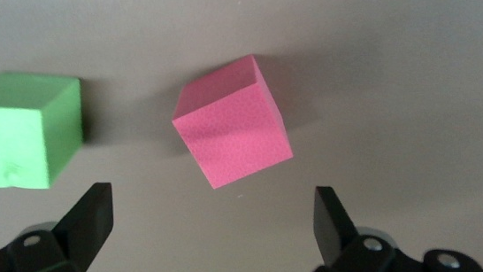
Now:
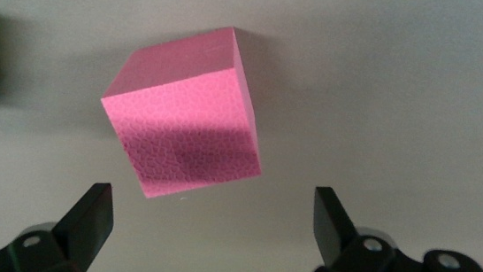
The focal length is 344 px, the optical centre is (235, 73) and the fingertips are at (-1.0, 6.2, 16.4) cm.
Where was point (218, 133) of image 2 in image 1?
[255, 130]
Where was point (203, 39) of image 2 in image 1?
[231, 67]
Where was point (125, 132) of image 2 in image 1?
[191, 142]
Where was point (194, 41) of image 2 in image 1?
[225, 69]
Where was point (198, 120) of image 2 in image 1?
[240, 124]
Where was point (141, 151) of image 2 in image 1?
[204, 153]
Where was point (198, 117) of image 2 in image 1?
[240, 121]
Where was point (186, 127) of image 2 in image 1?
[232, 130]
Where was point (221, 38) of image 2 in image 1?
[245, 64]
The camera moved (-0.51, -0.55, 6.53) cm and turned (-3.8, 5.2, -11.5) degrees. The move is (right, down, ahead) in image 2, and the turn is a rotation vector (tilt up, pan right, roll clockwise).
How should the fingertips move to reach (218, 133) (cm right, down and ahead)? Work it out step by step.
Match in image 1: (255, 130)
Lens distortion: small
Without the rotation = (255, 130) rotated by (3.8, -5.2, 11.5) degrees = (215, 107)
Shift in y = 107 - 133 = -26 px
Pixels from centre = 107 - 73 = 34 px
Depth = (focal length * move down - pixels from centre * move ahead) / shift = (344 * (-0.55) - 34 * 6.53) / (-26) = (-189.2 - 222.02) / (-26) = -411.22 / (-26) = 15.8 cm
Right of the camera = (x - centre x) * depth / focal length = (218 - 235) * 15.8 / 344 = -0.8 cm
Down from the camera = (y - centre y) * depth / focal length = (133 - 73) * 15.8 / 344 = 2.8 cm
From the fingertips = (right, down, depth) - fingertips = (-0.8, 2.8, 15.8) - (-1.0, 6.2, 16.4) = (0.2, -3.4, -0.6) cm
If I closed now, would that point be between the fingertips? no
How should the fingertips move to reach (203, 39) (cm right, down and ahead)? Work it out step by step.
Match in image 1: (231, 67)
Lens distortion: small
Without the rotation = (231, 67) rotated by (3.8, -5.2, 11.5) degrees = (203, 40)
Shift in y = 40 - 39 = 1 px, too small to triangulate
Depth by eye ~ 19.0 cm
Right of the camera = (x - centre x) * depth / focal length = (203 - 235) * 19.0 / 344 = -1.8 cm
Down from the camera = (y - centre y) * depth / focal length = (39 - 73) * 19.0 / 344 = -1.9 cm
From the fingertips = (right, down, depth) - fingertips = (-1.8, -1.9, 19.0) - (-1.0, 6.2, 16.4) = (-0.8, -8.1, 2.6) cm
If I closed now, would that point be between the fingertips? no
